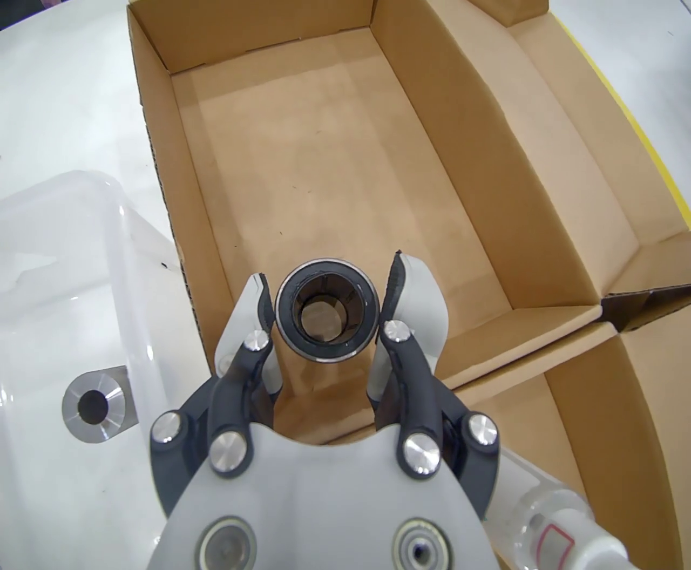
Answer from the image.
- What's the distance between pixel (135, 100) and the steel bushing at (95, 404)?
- 0.258 metres
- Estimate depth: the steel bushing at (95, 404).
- 0.133 metres
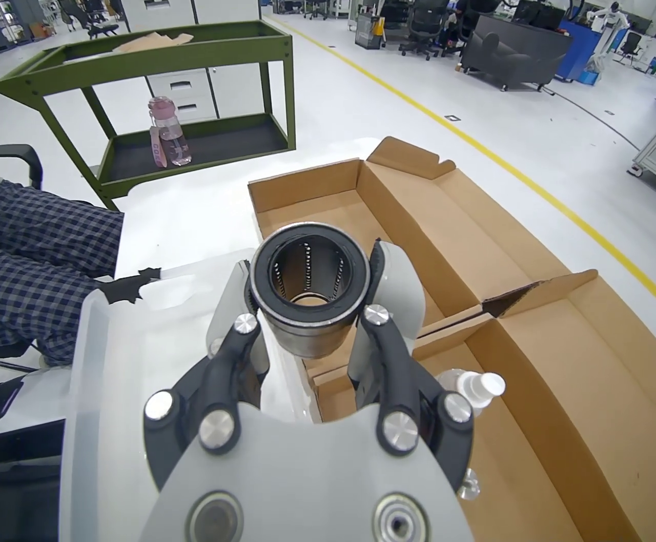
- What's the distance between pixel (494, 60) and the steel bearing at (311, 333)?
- 4.045 metres
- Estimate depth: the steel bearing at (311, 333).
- 0.102 metres
